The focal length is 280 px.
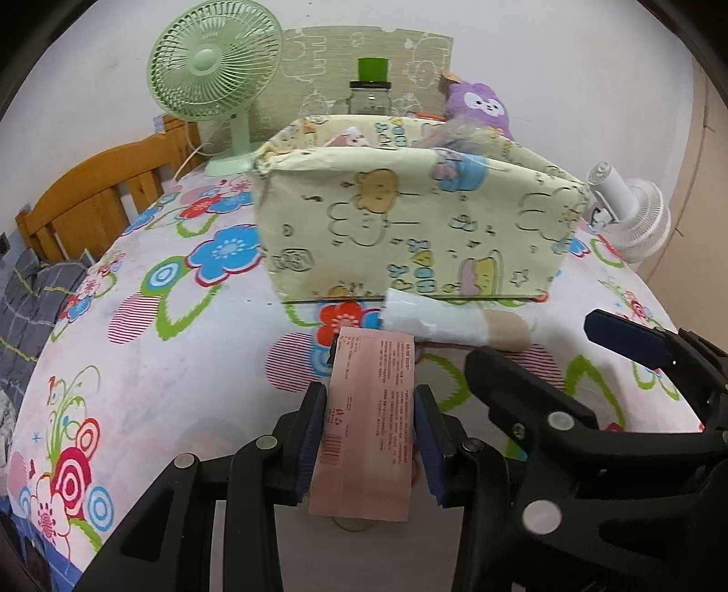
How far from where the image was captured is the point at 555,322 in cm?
17.6

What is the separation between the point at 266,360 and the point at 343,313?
57 mm

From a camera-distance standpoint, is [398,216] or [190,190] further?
[190,190]

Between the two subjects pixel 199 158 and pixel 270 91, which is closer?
pixel 270 91

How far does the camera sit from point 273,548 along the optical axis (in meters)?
0.04

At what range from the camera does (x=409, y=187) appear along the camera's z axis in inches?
4.69

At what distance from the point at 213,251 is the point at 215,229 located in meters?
0.04

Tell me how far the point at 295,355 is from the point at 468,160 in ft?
0.45

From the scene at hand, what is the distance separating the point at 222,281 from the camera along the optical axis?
197 millimetres

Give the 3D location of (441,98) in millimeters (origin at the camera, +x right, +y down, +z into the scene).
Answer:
(164, -486, 460)

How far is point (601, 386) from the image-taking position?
13.8 cm

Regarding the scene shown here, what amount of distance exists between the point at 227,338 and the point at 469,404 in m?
0.15

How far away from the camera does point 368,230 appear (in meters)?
0.14

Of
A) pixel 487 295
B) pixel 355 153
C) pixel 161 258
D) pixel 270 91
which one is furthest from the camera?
pixel 270 91

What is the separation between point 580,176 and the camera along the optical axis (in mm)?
580

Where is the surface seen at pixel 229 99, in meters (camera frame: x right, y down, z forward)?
(-0.202, -0.320, 0.278)

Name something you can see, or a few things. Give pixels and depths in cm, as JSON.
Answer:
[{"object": "flowered sheet", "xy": [150, 355], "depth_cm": 14.7}, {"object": "fabric box", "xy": [410, 219], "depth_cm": 13.4}]

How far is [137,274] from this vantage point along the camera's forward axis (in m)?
0.21
